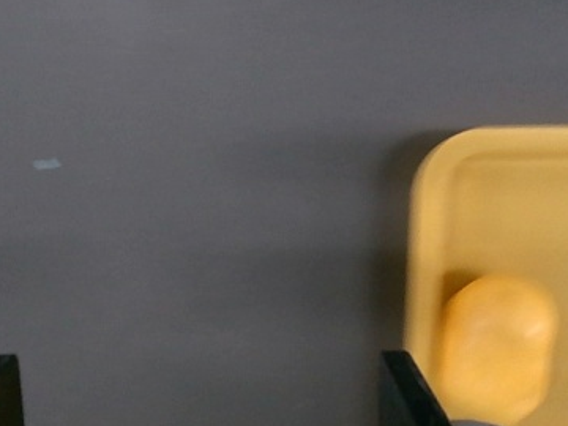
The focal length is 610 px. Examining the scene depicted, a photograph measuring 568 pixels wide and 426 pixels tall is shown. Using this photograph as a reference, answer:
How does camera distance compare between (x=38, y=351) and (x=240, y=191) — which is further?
(x=38, y=351)

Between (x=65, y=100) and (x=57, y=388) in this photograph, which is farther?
(x=57, y=388)

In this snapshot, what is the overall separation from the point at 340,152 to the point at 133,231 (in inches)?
5.39

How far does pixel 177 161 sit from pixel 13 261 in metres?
0.126

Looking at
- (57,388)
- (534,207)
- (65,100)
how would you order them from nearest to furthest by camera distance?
(65,100) < (534,207) < (57,388)

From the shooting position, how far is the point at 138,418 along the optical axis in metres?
0.419

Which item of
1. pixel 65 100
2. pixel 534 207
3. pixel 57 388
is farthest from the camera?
pixel 57 388

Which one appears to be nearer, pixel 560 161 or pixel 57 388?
pixel 560 161

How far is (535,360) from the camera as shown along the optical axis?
0.353m

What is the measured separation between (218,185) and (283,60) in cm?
8.5

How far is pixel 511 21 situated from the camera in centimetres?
35.0

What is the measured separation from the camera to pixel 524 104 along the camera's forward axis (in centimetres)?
36.4

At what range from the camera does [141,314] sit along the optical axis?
0.397 m

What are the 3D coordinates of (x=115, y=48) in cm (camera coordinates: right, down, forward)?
(-9.9, -9.7, 34.7)

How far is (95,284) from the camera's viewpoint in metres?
0.390

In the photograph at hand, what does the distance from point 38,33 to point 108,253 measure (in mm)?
141

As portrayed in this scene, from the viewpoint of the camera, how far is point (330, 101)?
36.0cm

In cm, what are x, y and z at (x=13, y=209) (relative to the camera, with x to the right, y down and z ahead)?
(-17.0, -0.2, 37.3)

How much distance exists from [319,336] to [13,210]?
0.691 ft

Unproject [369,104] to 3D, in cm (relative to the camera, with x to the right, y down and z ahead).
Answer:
(5.0, -6.4, 36.2)

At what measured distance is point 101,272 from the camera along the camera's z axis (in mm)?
387

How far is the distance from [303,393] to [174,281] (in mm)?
114

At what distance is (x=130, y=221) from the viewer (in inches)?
14.89
